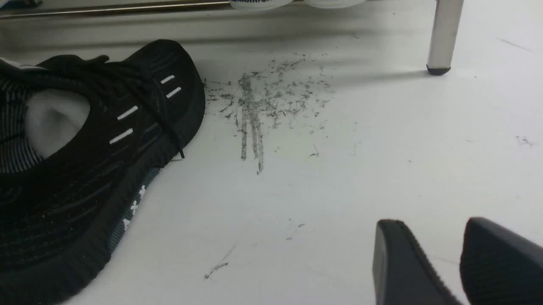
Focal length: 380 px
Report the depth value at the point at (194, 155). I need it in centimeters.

about 33.0 cm

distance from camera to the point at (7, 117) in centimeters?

about 26.0 cm

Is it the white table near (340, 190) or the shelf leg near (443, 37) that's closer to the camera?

the white table

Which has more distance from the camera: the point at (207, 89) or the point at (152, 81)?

the point at (207, 89)

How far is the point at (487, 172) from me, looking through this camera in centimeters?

about 28.2 cm

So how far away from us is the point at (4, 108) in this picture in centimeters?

about 25.8 cm

